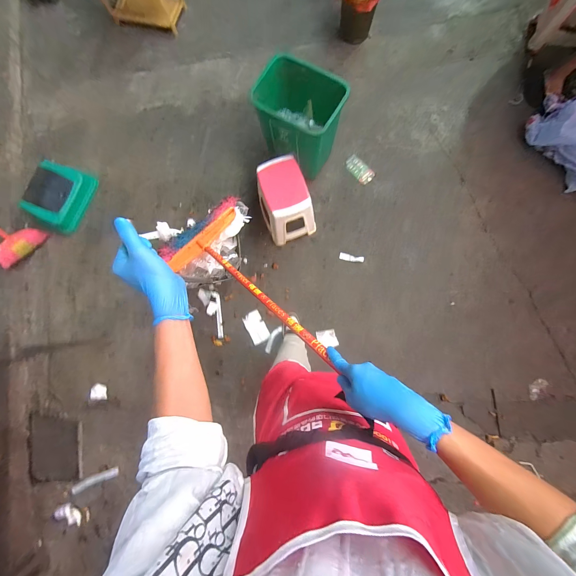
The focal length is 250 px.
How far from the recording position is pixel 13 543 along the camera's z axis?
4.210ft

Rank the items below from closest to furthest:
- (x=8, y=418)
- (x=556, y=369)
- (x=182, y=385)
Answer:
1. (x=182, y=385)
2. (x=556, y=369)
3. (x=8, y=418)

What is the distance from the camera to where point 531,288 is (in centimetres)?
139.3

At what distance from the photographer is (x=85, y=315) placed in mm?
1525

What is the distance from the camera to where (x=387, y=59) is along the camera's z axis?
1.575 metres

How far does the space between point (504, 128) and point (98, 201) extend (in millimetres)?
2559

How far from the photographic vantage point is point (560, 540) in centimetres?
24.1

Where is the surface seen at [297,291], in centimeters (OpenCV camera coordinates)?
(5.5, 1.9, 143.5)

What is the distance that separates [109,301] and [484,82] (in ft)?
8.629

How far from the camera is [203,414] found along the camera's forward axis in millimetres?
381

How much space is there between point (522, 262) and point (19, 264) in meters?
2.981

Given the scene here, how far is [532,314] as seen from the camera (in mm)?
1363

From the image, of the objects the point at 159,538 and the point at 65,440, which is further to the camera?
the point at 65,440

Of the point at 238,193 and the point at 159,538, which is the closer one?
the point at 159,538

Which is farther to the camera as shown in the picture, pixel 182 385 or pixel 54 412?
pixel 54 412

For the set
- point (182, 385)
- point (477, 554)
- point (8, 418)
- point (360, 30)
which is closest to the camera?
point (477, 554)

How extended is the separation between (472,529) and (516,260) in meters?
1.727

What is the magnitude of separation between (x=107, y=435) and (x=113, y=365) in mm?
404

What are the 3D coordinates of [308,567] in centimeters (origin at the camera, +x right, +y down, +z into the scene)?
(1.6, 21.1, 18.9)

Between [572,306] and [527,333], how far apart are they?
0.795 ft

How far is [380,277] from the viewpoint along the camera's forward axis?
141.3cm

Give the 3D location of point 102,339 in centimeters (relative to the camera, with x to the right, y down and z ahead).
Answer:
(-112.9, 31.4, 152.7)

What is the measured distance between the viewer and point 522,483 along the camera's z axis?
276 millimetres
